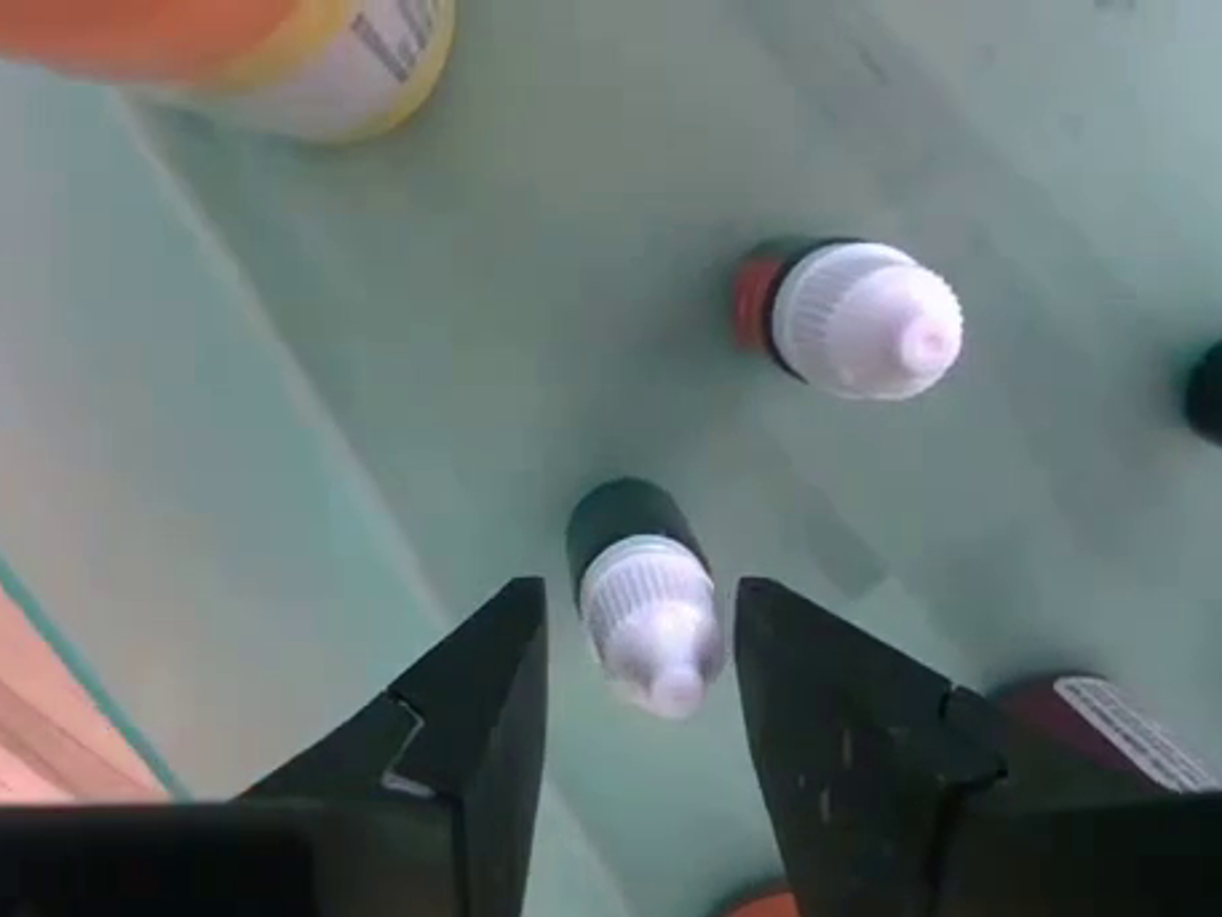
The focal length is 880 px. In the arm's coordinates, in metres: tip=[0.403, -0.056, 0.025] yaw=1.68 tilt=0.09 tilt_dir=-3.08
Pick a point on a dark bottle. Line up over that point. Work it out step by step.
Dark bottle: at (643, 594)
Where the gripper would land: (662, 627)
Gap right in the picture ≈ -0.002 m
Gap up in the picture ≈ 0.007 m
Picture right, in the arm's axes = (cos(yaw), sin(yaw)) = (cos(1.68), sin(1.68)) = (-0.109, 0.994)
Picture up, in the arm's axes = (-sin(yaw), cos(yaw)) = (-0.994, -0.109)
Move = gap right × picture right + gap up × picture up = -0.002 × (-0.109, 0.994) + 0.007 × (-0.994, -0.109) = (-0.007, -0.003) m
Goal = tip + move = (0.403, -0.056) + (-0.007, -0.003) = (0.396, -0.059) m
Length of the move = √((-0.007)² + (-0.003)²) = 0.008 m
Lined up before moving (within 0.02 m)? 0.008 < 0.02, so yes
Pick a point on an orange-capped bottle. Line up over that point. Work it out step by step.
Orange-capped bottle: at (260, 54)
Where the gripper would land: (662, 627)
Gap right in the picture ≈ -0.034 m
Gap up in the picture ≈ 0.060 m
Picture right, in the arm's axes = (cos(yaw), sin(yaw)) = (cos(1.68), sin(1.68)) = (-0.109, 0.994)
Picture up, in the arm's axes = (-sin(yaw), cos(yaw)) = (-0.994, -0.109)
Move = gap right × picture right + gap up × picture up = -0.034 × (-0.109, 0.994) + 0.060 × (-0.994, -0.109) = (-0.056, -0.040) m
Goal = tip + move = (0.403, -0.056) + (-0.056, -0.040) = (0.347, -0.096) m
Length of the move = √((-0.056)² + (-0.040)²) = 0.069 m
Lined up before moving (within 0.02 m)? 0.069 ≥ 0.02, so no
